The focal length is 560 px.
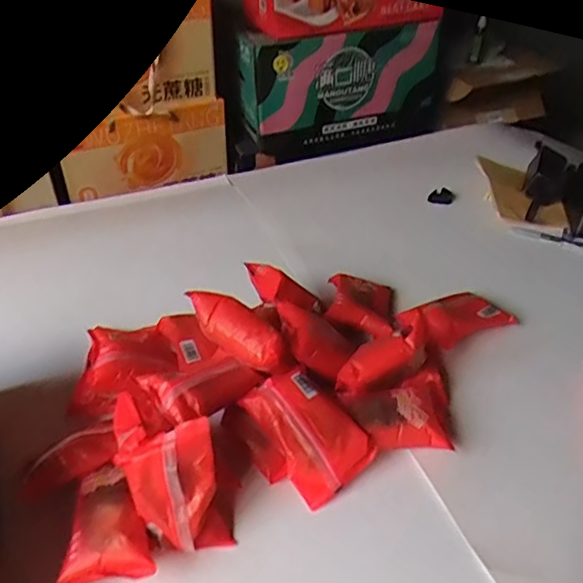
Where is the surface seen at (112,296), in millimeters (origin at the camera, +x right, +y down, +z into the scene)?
(-305, 9, 956)

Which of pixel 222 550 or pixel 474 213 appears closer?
pixel 222 550

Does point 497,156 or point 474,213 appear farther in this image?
point 497,156

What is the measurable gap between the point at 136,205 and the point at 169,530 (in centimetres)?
65.1

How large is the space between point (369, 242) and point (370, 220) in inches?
2.73

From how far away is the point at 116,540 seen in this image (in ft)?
1.57

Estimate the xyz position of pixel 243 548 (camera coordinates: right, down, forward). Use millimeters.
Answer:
(-45, 241, 526)

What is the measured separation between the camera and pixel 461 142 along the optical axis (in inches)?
39.86

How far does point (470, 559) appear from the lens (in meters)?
0.51

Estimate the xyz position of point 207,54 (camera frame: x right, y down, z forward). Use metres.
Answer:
(-0.182, -0.516, 1.219)

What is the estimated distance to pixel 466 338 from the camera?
72.1cm

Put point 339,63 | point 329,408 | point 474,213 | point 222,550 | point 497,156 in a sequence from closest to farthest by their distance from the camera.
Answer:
point 222,550 → point 329,408 → point 474,213 → point 497,156 → point 339,63

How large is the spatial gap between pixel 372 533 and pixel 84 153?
3.457 feet

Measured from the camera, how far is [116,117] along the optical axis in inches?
48.26

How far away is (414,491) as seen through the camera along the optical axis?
0.55 metres

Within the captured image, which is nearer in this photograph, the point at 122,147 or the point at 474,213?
the point at 474,213

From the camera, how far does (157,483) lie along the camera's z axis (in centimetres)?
48.1

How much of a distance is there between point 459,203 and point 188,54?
66.3 centimetres

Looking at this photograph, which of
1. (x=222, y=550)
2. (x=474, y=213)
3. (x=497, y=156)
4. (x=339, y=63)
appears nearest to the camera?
(x=222, y=550)

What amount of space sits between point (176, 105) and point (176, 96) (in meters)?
0.02

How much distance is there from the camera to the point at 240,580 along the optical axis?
51.3cm

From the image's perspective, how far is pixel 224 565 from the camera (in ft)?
1.69

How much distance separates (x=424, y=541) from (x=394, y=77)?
1.09m
